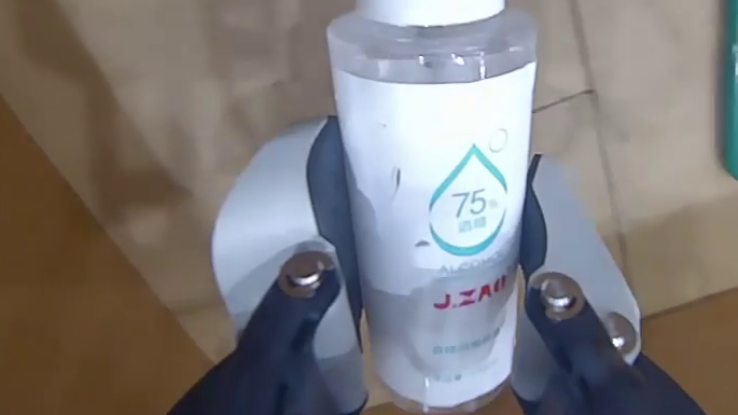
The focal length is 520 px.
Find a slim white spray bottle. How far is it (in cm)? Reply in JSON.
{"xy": [431, 59], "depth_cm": 8.7}
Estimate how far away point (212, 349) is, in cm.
21.4
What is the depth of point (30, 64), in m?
0.153
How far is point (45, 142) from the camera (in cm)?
16.6
